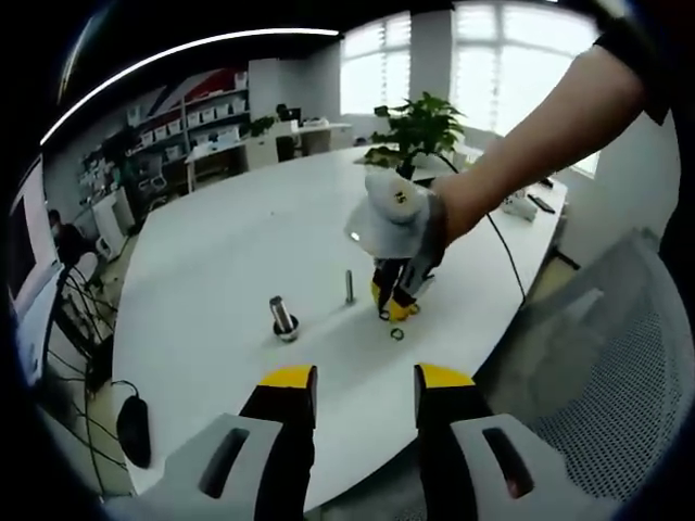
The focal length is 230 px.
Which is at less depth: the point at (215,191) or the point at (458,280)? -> The point at (458,280).
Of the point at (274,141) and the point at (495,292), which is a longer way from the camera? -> The point at (274,141).
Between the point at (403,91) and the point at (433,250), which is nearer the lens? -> The point at (433,250).
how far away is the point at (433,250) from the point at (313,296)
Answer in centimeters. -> 20.6 centimetres.
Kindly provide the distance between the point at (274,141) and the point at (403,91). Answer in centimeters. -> 184.6 centimetres.
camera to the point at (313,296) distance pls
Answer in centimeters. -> 35.1 centimetres.
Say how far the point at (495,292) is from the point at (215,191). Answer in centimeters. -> 103.0 centimetres.
